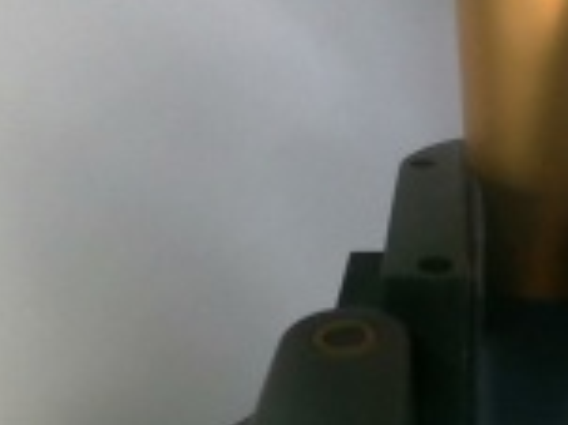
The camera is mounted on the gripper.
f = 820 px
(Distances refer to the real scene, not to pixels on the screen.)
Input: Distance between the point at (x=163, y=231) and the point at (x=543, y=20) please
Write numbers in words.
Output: ten centimetres
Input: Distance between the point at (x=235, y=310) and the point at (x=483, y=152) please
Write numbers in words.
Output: eight centimetres
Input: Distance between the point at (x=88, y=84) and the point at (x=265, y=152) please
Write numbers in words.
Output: three centimetres
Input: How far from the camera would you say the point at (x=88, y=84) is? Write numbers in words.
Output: fifteen centimetres
